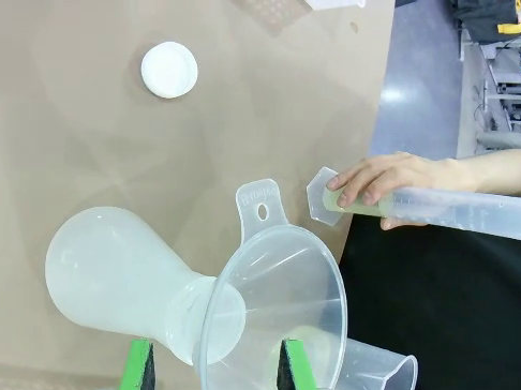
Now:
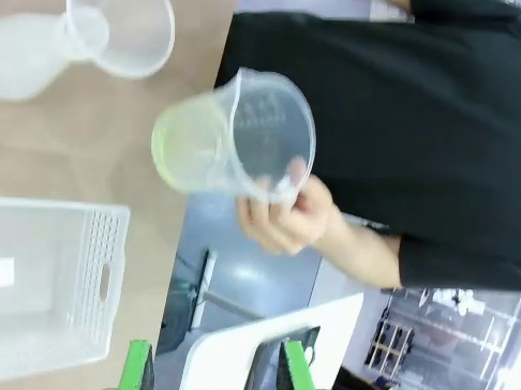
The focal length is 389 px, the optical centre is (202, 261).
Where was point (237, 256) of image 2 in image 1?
out of view
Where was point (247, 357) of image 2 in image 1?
out of view
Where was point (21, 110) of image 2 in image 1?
[110, 335]
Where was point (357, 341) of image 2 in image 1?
out of view
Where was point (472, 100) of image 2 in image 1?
out of view
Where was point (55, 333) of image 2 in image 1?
out of view
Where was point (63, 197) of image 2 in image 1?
out of view
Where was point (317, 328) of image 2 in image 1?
out of view
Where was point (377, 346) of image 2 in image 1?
out of view
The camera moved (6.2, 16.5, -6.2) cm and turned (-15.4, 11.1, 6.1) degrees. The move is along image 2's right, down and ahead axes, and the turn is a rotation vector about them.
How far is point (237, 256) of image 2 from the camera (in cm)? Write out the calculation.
In image 1: out of view, so can't triangulate
Estimated depth ~ 232.9 cm
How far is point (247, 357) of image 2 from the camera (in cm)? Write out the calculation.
In image 1: out of view, so can't triangulate
Estimated depth ~ 100.1 cm
